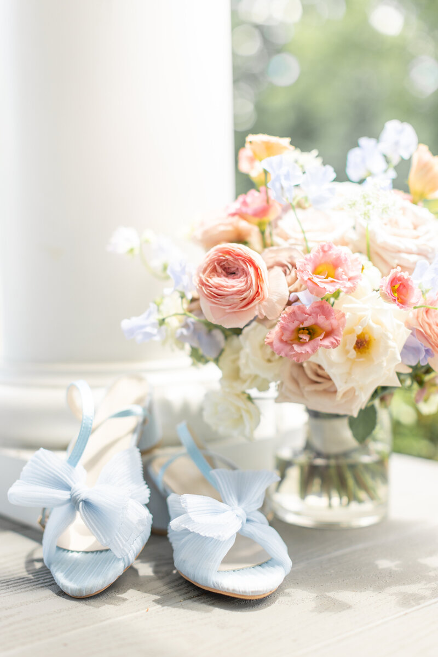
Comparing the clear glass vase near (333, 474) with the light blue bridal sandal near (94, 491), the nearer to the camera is the light blue bridal sandal.
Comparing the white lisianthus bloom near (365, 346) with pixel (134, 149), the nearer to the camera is the white lisianthus bloom near (365, 346).
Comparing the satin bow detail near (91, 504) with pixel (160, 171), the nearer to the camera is the satin bow detail near (91, 504).
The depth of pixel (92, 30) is 898 mm.
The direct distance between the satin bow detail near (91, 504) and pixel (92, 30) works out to 480 mm.
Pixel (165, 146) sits 937 mm from the camera.
